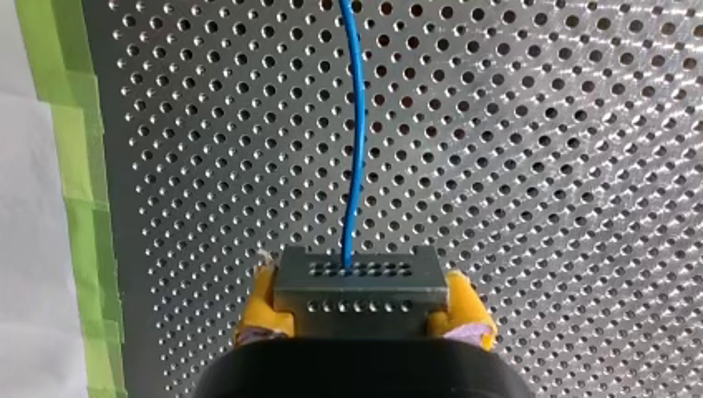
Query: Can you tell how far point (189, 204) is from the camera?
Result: It's about 41.4 centimetres away.
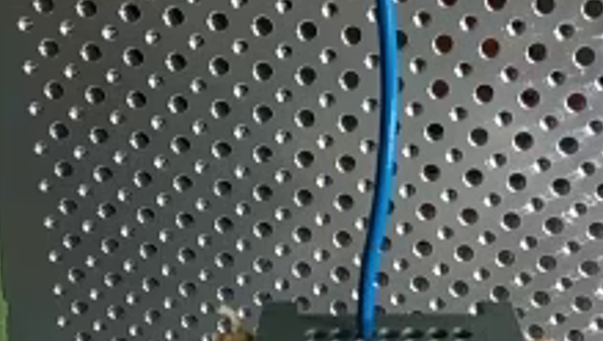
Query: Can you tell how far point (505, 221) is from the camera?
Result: It's about 38.8 centimetres away.
